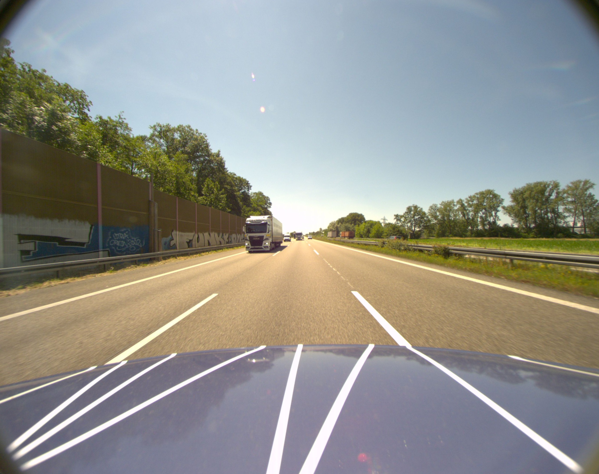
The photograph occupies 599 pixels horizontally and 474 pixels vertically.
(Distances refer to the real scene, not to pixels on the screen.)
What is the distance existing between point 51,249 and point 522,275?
62.9ft

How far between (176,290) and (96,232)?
9.03 metres

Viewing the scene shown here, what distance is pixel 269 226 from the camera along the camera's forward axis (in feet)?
71.7

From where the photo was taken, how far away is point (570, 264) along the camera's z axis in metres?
6.08

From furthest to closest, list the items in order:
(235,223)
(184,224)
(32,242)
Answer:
(235,223) > (184,224) > (32,242)

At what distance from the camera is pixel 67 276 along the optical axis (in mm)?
10149

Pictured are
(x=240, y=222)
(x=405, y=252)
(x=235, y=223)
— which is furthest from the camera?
(x=240, y=222)

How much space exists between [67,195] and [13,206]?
2129mm

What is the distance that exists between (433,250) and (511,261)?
4727mm

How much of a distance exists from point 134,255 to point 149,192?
482 centimetres

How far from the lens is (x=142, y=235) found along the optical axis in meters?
15.2

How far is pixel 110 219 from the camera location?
41.4 ft

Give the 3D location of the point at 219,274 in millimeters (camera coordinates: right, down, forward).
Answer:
(-3783, 1619, 9807)

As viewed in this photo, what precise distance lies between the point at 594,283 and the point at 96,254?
2067 centimetres

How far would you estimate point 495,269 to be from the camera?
28.8 ft

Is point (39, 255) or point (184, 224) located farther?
point (184, 224)

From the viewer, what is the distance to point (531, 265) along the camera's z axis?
7.19 meters

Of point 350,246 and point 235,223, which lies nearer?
point 350,246

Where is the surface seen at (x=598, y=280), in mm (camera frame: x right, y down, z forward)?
(8390, 1168, 5931)

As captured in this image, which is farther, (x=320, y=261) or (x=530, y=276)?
(x=320, y=261)

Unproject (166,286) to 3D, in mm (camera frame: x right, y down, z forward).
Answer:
(-4820, 1701, 7543)

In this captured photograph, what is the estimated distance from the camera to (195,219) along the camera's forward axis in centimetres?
2570

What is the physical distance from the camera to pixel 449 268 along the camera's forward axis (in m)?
9.49
